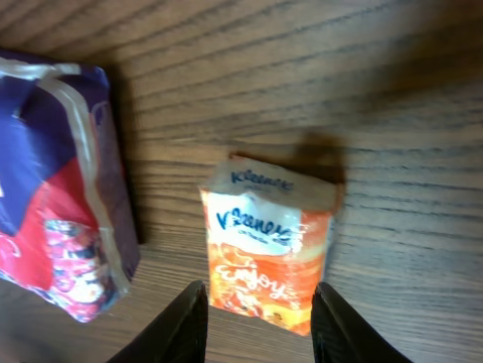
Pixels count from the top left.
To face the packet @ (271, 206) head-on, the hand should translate 0.5 centimetres to the right and 1.4 centimetres up.
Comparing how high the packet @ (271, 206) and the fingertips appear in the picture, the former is higher.
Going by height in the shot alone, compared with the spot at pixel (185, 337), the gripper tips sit higher.
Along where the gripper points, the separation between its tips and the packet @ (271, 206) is 3.1 centimetres.
